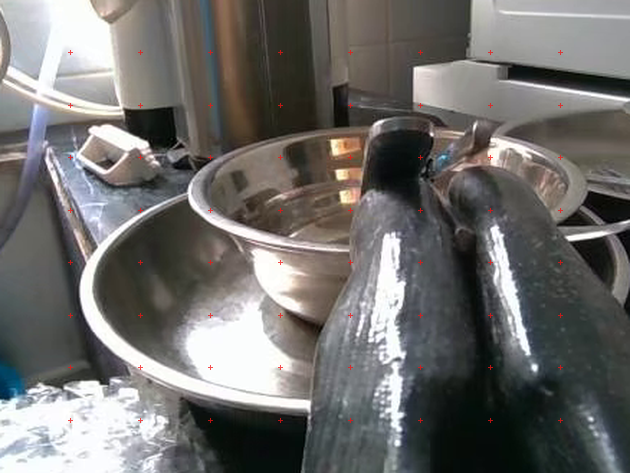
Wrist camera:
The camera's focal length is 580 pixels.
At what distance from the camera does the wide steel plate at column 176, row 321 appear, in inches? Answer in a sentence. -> The camera's distance to the wide steel plate at column 176, row 321 comes out to 8 inches.
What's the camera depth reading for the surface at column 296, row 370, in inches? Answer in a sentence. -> The range from the camera to the surface at column 296, row 370 is 7 inches.
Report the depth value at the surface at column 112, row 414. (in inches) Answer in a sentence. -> The camera's distance to the surface at column 112, row 414 comes out to 6 inches.
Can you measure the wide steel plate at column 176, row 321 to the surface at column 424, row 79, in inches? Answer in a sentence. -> In the real scene, the wide steel plate at column 176, row 321 and the surface at column 424, row 79 are separated by 19 inches, point to point.
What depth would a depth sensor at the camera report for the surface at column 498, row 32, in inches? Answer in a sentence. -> Relative to the camera, the surface at column 498, row 32 sits at a depth of 20 inches.
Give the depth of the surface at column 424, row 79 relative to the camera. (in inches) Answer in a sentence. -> Along the camera's viewing axis, the surface at column 424, row 79 is 24 inches out.
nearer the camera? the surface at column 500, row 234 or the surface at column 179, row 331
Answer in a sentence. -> Out of the surface at column 500, row 234 and the surface at column 179, row 331, closest to the camera is the surface at column 500, row 234.
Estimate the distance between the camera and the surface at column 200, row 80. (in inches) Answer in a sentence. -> The surface at column 200, row 80 sits 14 inches from the camera.
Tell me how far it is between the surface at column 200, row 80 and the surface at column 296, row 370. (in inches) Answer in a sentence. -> The surface at column 296, row 370 lies at a distance from the surface at column 200, row 80 of about 10 inches.
